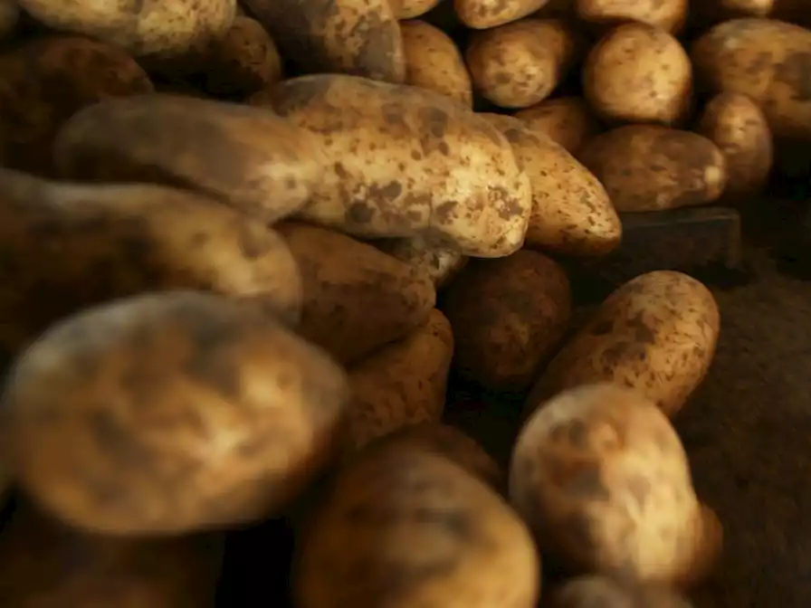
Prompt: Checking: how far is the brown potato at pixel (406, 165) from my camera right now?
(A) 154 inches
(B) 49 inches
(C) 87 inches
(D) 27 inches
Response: D

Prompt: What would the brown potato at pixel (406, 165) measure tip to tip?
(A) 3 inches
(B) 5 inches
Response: B

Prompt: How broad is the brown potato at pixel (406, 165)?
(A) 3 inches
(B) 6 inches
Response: A

